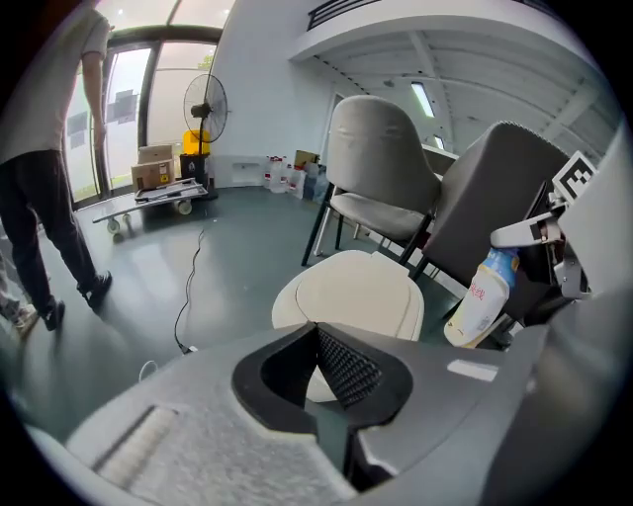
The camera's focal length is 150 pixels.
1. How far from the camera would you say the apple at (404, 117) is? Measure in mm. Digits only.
not in the image
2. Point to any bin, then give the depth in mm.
(351, 295), 233 mm
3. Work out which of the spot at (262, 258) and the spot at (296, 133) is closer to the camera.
spot at (262, 258)
